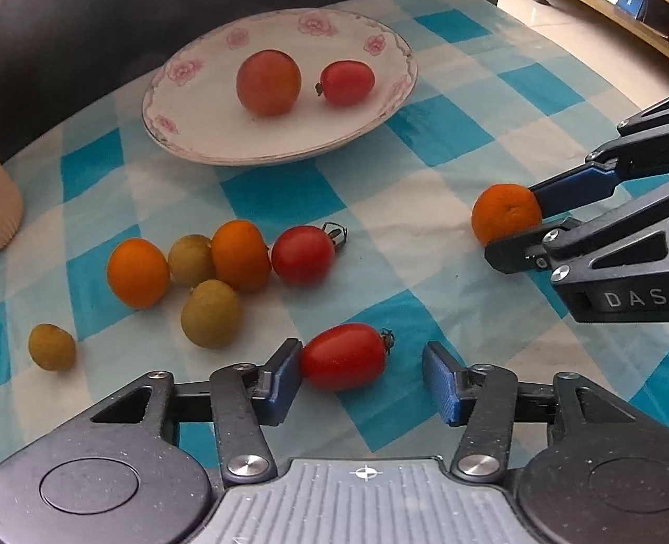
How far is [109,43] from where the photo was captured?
234 mm

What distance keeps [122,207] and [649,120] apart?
0.283 m

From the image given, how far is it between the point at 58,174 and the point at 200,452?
227mm

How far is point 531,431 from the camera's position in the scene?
0.461 feet

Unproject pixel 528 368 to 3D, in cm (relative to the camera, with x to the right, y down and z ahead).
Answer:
(8.5, 4.3, 15.4)

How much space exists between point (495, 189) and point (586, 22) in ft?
4.228

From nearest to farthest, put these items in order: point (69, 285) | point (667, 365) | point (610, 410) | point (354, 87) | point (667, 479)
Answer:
point (667, 479), point (610, 410), point (667, 365), point (69, 285), point (354, 87)

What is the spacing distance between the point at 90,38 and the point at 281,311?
0.263 metres

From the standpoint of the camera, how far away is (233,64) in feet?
0.849

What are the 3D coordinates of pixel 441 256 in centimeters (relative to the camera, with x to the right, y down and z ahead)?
(5.2, -0.8, 18.5)

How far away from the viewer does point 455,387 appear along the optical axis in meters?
0.102

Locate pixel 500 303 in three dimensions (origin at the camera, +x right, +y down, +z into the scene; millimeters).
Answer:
(77, 15, 170)

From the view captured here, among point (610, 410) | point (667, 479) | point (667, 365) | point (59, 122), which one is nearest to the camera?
point (667, 479)

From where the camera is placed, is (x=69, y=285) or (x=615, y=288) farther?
(x=69, y=285)

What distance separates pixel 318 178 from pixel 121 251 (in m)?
0.112

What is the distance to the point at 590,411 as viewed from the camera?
0.238 ft

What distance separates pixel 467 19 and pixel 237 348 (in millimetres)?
347

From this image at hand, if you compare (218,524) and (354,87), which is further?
(354,87)

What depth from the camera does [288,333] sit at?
17.0 cm

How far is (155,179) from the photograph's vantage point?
0.221 m

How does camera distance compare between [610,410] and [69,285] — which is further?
[69,285]

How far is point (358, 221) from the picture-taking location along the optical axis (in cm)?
19.7

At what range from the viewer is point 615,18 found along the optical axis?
0.722 meters
